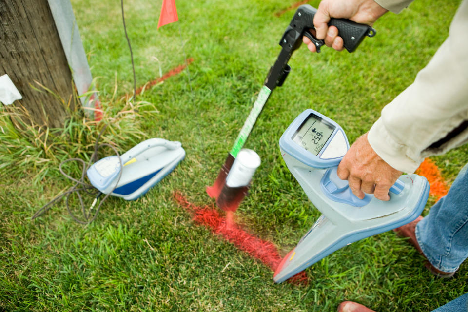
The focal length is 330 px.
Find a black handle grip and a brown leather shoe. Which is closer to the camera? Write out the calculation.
Black handle grip: pixel (307, 24), depth ≈ 62.9 cm
Brown leather shoe: pixel (414, 242), depth ≈ 87.9 cm
Compare the depths: 62.9 < 87.9
Closer: black handle grip
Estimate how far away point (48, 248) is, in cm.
83.3
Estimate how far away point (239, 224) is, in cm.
90.4
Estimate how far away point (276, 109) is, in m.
1.159
